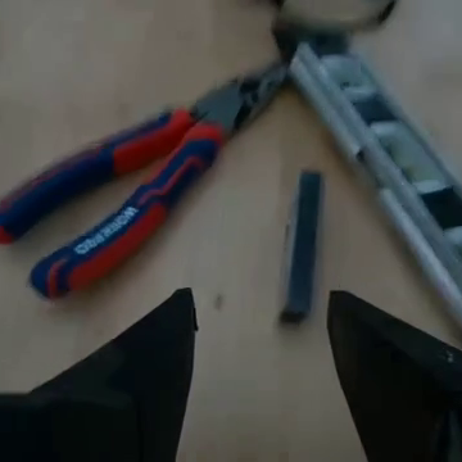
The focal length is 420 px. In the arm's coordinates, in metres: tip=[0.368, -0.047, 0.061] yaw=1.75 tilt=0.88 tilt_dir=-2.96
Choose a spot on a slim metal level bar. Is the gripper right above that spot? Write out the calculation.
Slim metal level bar: pixel (397, 173)
Going straight down, the gripper lands at: (247, 361)
Offset right in the image: about 0.069 m
Offset up in the image: about 0.079 m
Image right, in the arm's axes = (cos(yaw), sin(yaw)) = (cos(1.75), sin(1.75)) = (-0.178, 0.984)
Image up, in the arm's axes = (-sin(yaw), cos(yaw)) = (-0.984, -0.178)
Move = offset right * image right + offset up * image up = 0.069 * (-0.178, 0.984) + 0.079 * (-0.984, -0.178) = (-0.090, 0.054) m
New position = tip + move = (0.368, -0.047) + (-0.090, 0.054) = (0.278, 0.007) m
Distance to move = sqrt((-0.090)^2 + 0.054^2) = 0.105 m
Lined up (within 0.02 m)? 0.105 >= 0.02, so no
